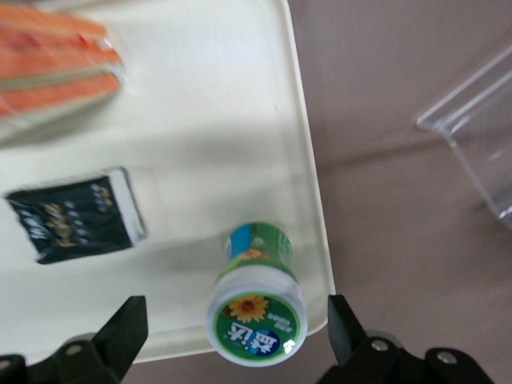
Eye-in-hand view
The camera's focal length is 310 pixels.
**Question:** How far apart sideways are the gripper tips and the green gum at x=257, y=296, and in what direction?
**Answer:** right 9 mm

